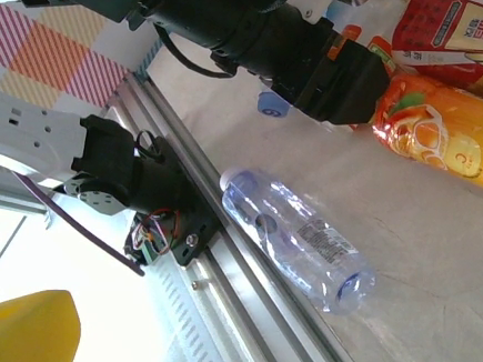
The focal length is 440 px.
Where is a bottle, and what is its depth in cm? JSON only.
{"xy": [311, 254], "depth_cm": 32.8}
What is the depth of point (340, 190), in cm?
39.3
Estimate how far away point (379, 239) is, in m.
0.35
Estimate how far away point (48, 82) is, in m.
0.70
